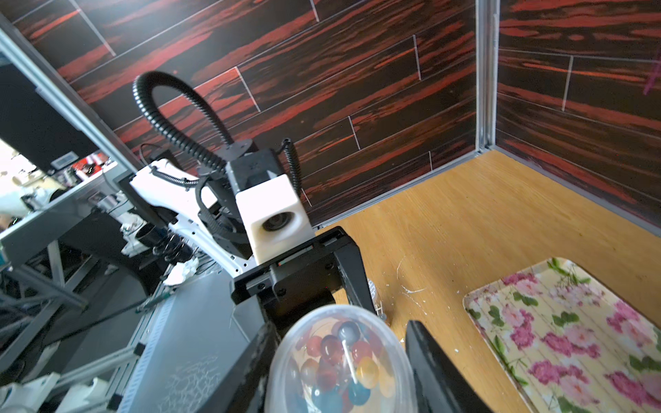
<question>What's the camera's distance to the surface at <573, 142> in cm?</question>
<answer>52.4</answer>
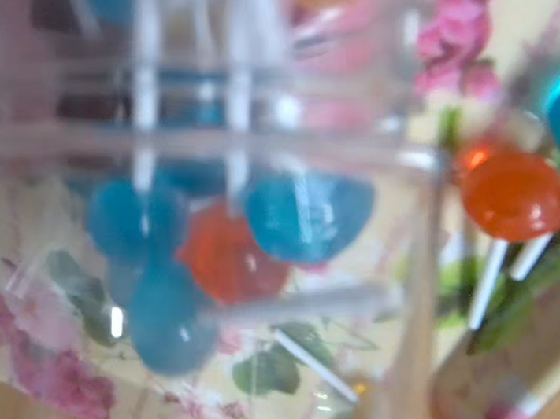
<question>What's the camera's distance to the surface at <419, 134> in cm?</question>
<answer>10.2</answer>
